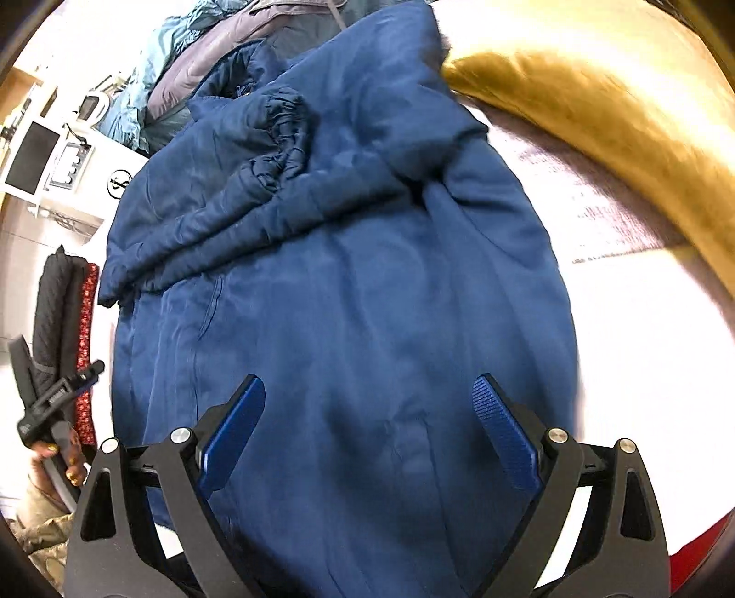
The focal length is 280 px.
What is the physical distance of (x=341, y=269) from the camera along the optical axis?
0.587 ft

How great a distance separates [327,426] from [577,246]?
0.186 meters

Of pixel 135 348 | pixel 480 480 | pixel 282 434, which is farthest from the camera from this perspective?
pixel 135 348

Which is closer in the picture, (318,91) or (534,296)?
(534,296)

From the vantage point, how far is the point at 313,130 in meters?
0.198

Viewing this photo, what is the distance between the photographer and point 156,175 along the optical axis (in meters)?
0.238

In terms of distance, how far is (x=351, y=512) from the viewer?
0.424ft

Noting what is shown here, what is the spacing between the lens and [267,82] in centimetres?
24.3

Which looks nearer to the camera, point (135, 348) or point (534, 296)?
point (534, 296)

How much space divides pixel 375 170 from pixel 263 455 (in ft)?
0.622

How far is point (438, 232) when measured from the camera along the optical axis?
0.485 ft

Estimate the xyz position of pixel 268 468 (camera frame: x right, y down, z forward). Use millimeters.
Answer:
(-64, 111, 154)

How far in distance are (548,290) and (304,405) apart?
0.150 metres

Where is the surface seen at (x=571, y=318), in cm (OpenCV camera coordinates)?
(10.0, 0.9, 11.1)

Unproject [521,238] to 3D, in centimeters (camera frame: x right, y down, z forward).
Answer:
(7.8, -3.1, 12.4)

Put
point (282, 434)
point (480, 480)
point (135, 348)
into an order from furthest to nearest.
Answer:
point (135, 348) → point (282, 434) → point (480, 480)

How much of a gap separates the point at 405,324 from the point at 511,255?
0.068 m

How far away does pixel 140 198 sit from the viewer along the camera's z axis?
25.4cm

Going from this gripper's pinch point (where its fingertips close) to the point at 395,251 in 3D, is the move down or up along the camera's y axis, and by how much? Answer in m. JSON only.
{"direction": "up", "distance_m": 0.065}

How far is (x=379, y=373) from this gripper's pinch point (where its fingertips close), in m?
0.024

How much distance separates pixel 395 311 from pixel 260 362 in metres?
0.100

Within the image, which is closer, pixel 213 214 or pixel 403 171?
pixel 403 171

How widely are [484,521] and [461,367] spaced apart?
89 millimetres

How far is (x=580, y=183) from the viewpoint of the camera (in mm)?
135

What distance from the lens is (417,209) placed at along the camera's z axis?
0.549 feet

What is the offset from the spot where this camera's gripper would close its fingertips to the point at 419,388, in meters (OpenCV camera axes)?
(0.027, 0.010, 0.013)

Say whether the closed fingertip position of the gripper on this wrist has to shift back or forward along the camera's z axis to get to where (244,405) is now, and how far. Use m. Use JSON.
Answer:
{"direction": "back", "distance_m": 0.040}
